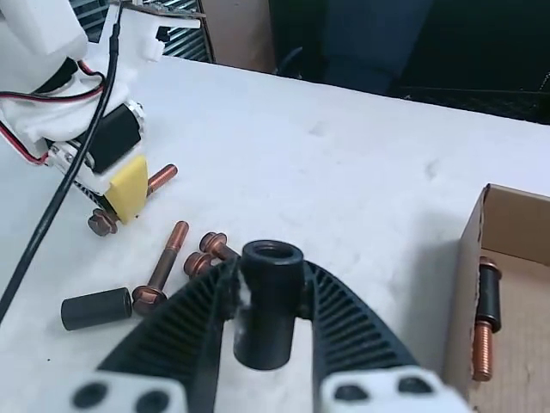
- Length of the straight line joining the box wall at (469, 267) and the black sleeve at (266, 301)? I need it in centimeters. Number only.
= 14.7
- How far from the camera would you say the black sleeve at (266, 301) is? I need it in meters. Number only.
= 0.122
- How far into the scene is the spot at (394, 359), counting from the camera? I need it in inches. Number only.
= 3.5
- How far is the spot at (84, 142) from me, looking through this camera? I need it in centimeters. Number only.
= 18.7
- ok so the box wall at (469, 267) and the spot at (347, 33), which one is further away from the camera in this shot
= spot at (347, 33)
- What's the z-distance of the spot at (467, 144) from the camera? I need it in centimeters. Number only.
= 36.2
